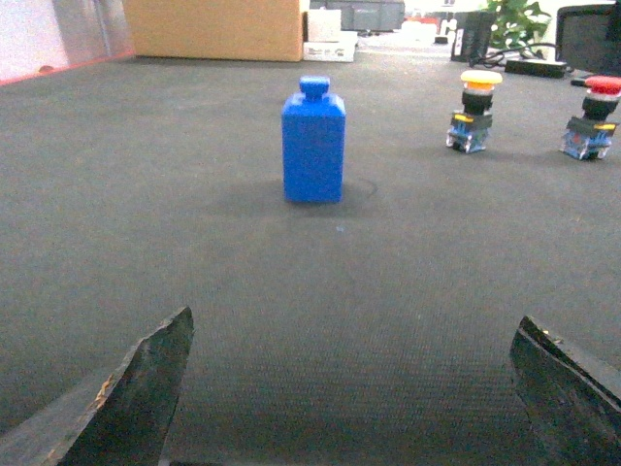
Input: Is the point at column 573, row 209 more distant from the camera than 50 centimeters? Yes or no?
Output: no
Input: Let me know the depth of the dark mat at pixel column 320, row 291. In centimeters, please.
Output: 22.4 centimeters
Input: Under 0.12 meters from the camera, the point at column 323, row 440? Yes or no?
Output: no
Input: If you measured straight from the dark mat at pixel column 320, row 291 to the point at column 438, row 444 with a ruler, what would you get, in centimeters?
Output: 9.5 centimeters
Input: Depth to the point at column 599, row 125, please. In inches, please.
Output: 15.6 inches
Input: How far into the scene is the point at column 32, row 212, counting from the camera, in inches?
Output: 11.8 inches
